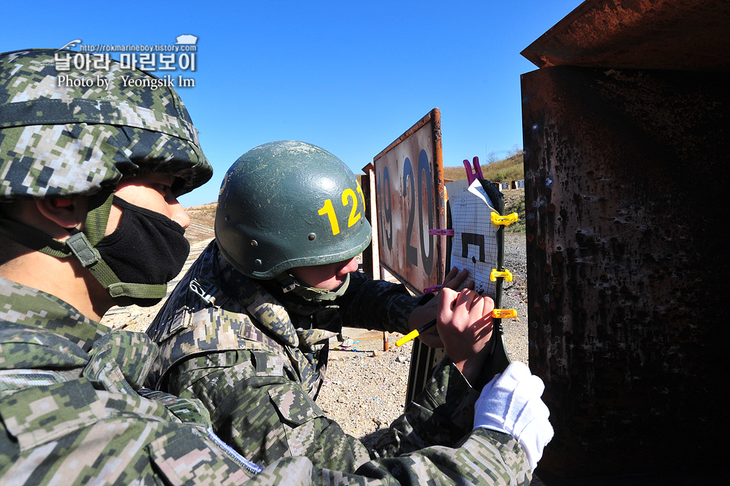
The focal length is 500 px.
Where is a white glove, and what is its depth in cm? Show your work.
Position in the image: (516, 409)
Edges: (497, 374), (539, 459)
Apparent size = sqrt((539 - 497)^2 + (459 - 374)^2) = 95 px
True size: about 12.9 cm
Distance from the camera = focal length * true size / apparent size = 500 * 12.9 / 95 = 67.9 cm
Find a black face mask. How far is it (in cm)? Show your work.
Position in the image: (144, 248)
Edges: (114, 197), (169, 281)
Apparent size = sqrt((169 - 114)^2 + (281 - 197)^2) = 100 px
True size: about 13.4 cm
Distance from the camera = focal length * true size / apparent size = 500 * 13.4 / 100 = 67.0 cm
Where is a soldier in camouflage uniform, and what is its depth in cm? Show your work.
Position in the image: (293, 316)
Edges: (237, 161), (351, 471)
Apparent size = sqrt((351 - 237)^2 + (471 - 161)^2) = 330 px
True size: about 61.2 cm
Distance from the camera = focal length * true size / apparent size = 500 * 61.2 / 330 = 92.7 cm
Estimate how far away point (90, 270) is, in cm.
63.7
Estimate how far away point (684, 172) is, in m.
0.81
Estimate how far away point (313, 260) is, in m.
0.96
